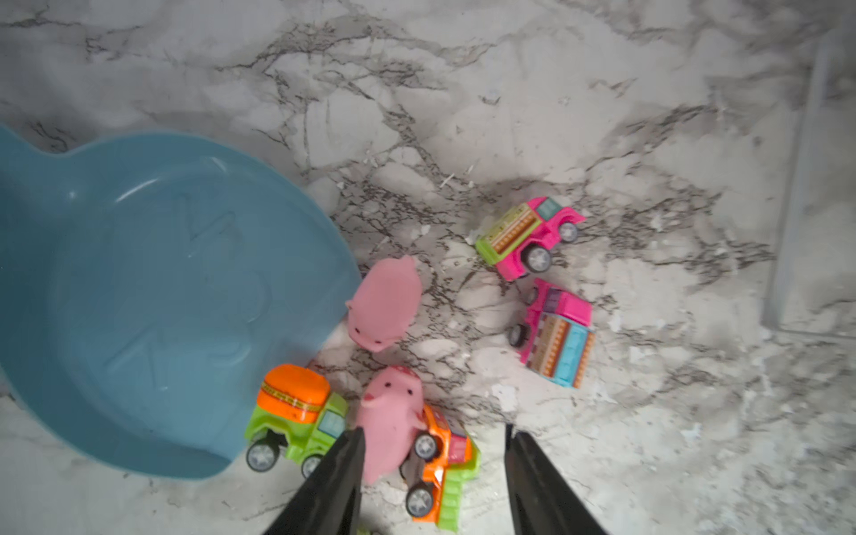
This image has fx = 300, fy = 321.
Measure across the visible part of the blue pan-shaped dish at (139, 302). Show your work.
Real span ≈ 15.0 cm
Edges: (169, 476), (183, 134)
Span in the image = √((183 - 169)² + (476 - 134)²) = 342 px
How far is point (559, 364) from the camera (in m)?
0.146
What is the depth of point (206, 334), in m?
0.153
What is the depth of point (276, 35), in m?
0.168
